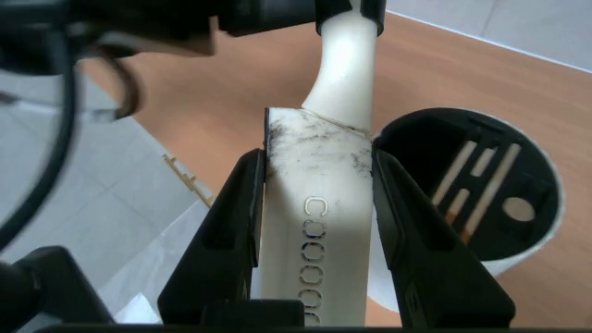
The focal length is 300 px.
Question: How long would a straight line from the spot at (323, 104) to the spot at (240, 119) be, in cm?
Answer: about 44 centimeters

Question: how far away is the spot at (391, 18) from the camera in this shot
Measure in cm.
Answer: about 70 centimeters

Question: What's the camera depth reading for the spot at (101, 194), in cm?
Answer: about 100 centimeters

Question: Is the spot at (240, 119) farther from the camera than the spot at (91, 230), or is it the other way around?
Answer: the spot at (91, 230)

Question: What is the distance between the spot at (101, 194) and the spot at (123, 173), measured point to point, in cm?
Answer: about 10 centimeters

